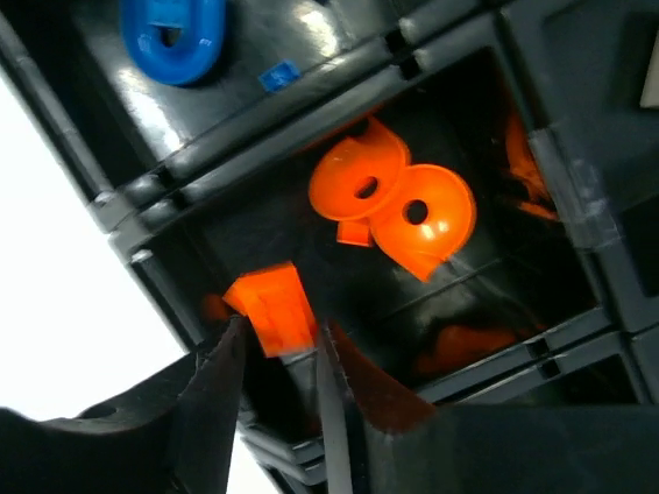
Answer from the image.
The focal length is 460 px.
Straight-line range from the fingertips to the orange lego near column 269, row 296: 0.01 meters.
